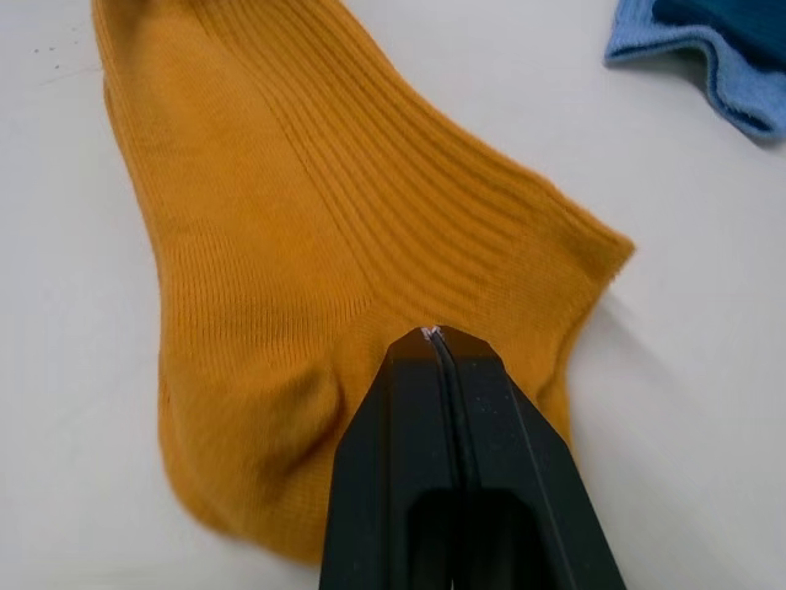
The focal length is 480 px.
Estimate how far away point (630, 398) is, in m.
0.100
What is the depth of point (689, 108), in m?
0.146
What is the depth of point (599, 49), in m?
0.159
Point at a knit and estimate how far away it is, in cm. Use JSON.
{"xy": [326, 218], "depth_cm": 12.1}
